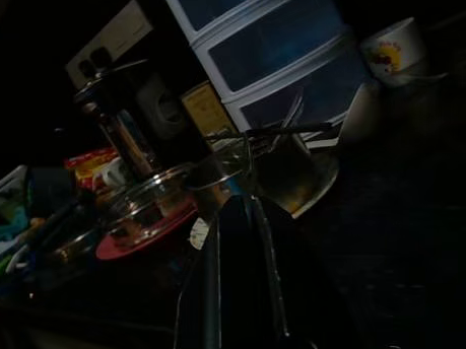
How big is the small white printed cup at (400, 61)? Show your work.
True span ≈ 8.2 cm
Edge pixels: (384, 30), (410, 81)
Span in pixels = √((410 − 384)² + (81 − 30)²) = 57 px
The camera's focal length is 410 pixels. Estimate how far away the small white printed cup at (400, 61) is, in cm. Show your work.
Depth = focal length × true span ÷ span in pixels = 410 × 8.2 ÷ 57 = 59.0 cm
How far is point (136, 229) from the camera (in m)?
0.533
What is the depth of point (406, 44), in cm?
57.7
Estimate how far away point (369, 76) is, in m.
0.608
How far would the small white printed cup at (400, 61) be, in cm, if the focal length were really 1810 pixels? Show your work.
Depth = focal length × true span ÷ span in pixels = 1810 × 8.2 ÷ 57 = 260.4 cm
